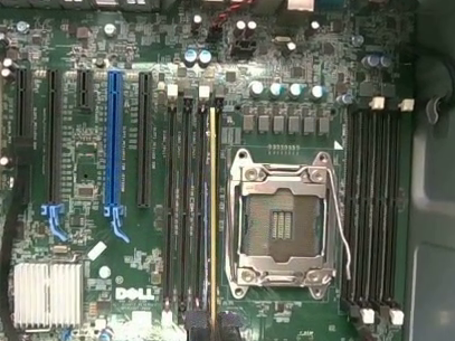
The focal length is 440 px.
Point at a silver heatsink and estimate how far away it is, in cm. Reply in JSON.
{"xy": [48, 292], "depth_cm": 29.8}
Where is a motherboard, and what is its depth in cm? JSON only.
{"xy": [112, 253], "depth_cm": 30.4}
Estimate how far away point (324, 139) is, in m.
0.306
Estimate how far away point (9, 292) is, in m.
0.302
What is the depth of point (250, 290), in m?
0.308
